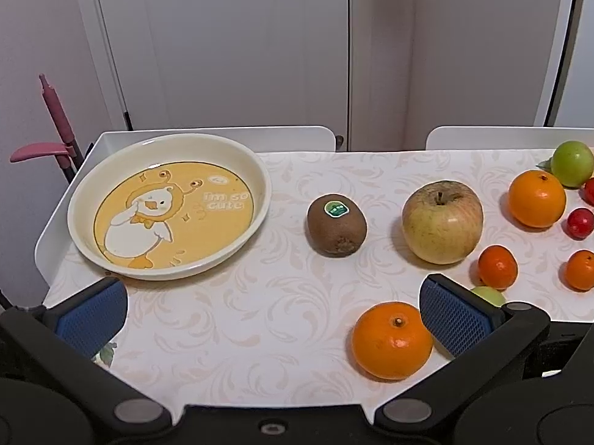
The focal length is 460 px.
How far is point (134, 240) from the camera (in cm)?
42.3
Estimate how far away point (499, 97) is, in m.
0.68
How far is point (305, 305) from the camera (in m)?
0.36
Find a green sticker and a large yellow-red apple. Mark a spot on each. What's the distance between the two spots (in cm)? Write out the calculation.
Green sticker: at (337, 209), depth ≈ 39.6 cm
Large yellow-red apple: at (443, 221), depth ≈ 34.9 cm
Difference across the image ≈ 8.2 cm
Depth difference = 39.6 - 34.9 = 4.7 cm
Total distance = √(difference across the image² + depth difference²) = √(8.2² + 4.7²) = 9.5 cm
